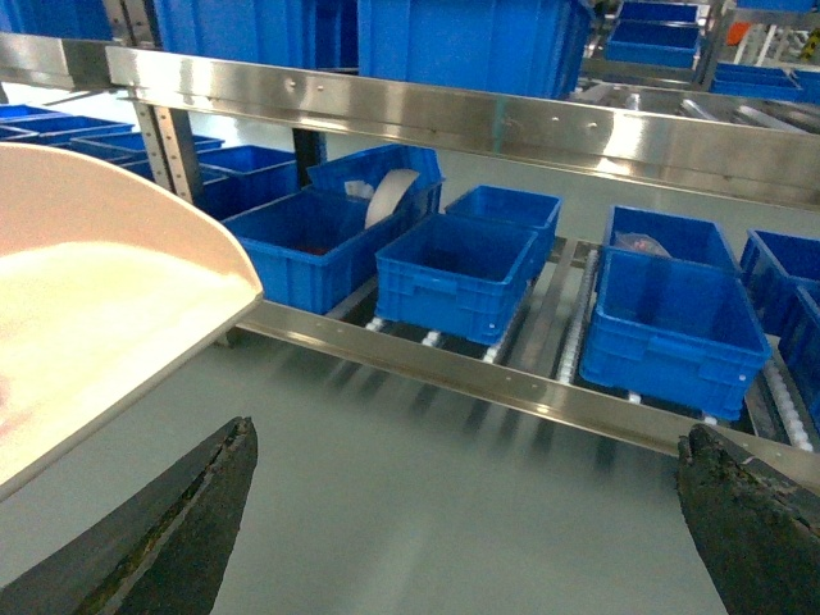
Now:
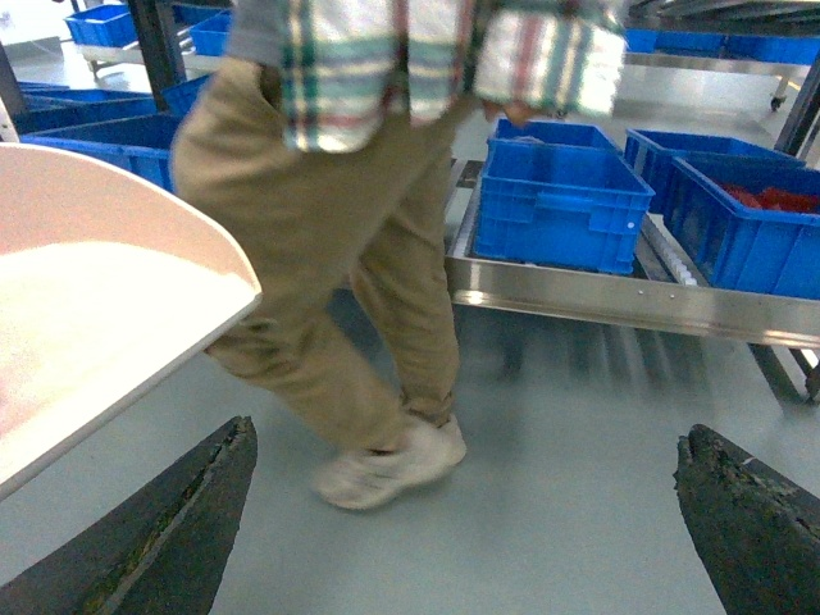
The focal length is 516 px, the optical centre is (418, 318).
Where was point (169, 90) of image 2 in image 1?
[313, 168]
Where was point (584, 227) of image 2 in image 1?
[694, 373]
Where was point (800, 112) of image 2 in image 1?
out of view
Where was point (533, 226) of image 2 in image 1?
[642, 363]
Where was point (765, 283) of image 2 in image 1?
out of view
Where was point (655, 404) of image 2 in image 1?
hidden
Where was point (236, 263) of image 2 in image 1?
moved
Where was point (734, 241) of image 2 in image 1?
out of view
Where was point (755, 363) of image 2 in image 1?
out of view
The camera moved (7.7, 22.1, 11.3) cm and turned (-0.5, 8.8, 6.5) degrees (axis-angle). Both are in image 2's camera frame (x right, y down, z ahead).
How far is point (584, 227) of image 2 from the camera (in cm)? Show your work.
In image 1: (694, 373)
Lens distortion: small
Without the rotation = (694, 373) rotated by (0.5, -8.8, -6.5) degrees = (603, 340)
Shift in y = 340 - 227 = 113 px
Pixels from centre = 340 - 318 = 22 px
Depth = (focal length · move down - pixels from centre · move ahead) / shift = (516 · 22.1 - 22 · 11.3) / 113 = (11403.6 - 248.6) / 113 = 11155 / 113 = 98.7 cm
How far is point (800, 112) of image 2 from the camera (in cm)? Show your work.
In image 1: out of view, so can't triangulate
Depth by eye ≈ 141.9 cm
